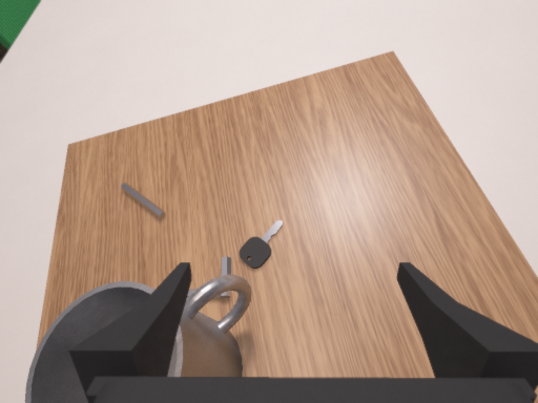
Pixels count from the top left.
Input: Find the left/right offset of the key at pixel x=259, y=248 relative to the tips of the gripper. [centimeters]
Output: 2.2 centimeters left.
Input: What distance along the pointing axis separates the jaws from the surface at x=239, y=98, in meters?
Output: 0.279 meters.
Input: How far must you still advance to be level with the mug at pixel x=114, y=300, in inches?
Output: 0.8 inches.
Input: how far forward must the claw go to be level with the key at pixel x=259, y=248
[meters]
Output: 0.116 meters.
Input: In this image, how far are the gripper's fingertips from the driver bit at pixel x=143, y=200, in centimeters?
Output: 22.9 centimeters.
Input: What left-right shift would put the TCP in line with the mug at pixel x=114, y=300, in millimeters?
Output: 104 millimeters left.
